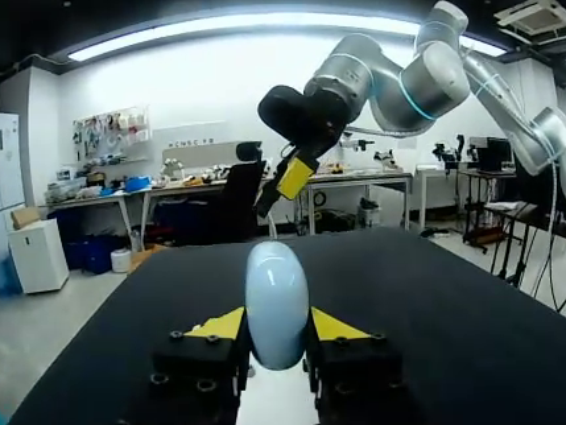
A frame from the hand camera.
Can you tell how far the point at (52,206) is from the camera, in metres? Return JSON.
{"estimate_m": 2.360}
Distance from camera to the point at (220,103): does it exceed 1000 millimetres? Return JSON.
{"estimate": true}
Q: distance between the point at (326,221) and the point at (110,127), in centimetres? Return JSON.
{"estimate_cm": 277.6}
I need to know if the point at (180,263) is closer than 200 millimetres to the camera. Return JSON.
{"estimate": false}
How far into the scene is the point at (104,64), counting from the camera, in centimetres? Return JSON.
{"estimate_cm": 267.4}
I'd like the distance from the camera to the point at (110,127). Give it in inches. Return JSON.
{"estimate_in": 110.4}
